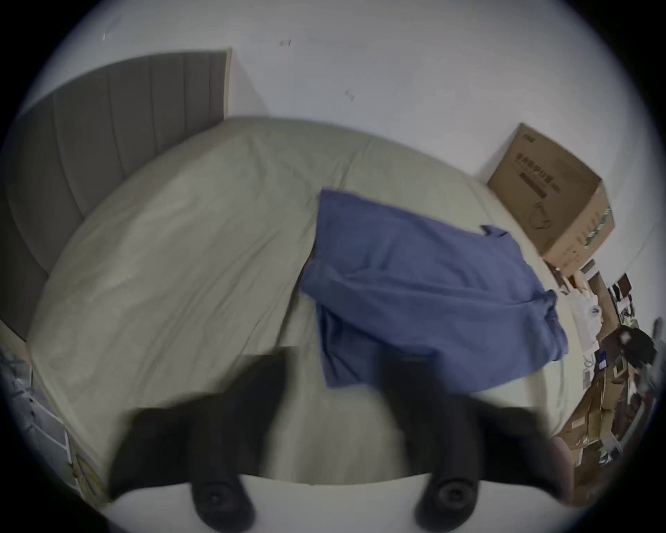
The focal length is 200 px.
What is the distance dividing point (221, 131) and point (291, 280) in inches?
22.65

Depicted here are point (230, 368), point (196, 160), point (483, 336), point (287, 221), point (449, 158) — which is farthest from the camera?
point (449, 158)

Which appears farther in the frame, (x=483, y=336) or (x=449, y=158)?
(x=449, y=158)

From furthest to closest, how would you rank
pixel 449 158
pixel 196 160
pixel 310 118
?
pixel 449 158 → pixel 310 118 → pixel 196 160

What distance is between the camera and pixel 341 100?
678mm

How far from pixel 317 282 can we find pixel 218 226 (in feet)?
0.497

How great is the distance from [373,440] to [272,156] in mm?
490

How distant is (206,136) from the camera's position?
1.351ft

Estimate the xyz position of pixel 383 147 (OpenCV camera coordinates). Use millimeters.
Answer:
(178, -423, 601)

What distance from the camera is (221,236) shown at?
0.718 feet

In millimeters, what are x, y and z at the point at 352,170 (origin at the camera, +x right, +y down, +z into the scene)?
(43, -219, 408)

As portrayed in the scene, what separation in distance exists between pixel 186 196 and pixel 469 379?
452 millimetres

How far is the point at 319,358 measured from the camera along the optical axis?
163 mm

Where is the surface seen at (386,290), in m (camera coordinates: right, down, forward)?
(0.051, 0.022, 0.184)

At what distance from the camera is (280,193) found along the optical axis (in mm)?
294

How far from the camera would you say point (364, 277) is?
199 millimetres

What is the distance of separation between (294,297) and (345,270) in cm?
6.6

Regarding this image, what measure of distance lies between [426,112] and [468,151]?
329 millimetres

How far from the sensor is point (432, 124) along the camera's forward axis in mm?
712

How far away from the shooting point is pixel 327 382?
0.496ft

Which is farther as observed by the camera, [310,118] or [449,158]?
[449,158]

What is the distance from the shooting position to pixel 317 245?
24.2 centimetres

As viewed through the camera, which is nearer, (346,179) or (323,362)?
(323,362)
